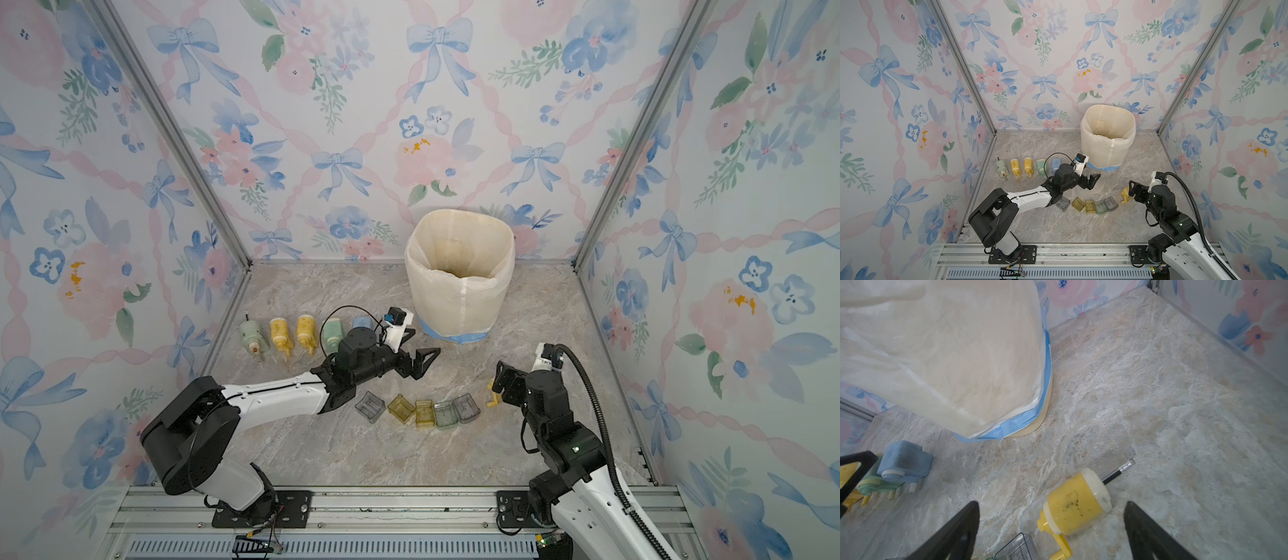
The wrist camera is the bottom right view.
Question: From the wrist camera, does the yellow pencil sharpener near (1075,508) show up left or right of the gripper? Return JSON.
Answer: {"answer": "right"}

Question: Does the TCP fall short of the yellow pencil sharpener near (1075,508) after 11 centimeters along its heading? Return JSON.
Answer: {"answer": false}

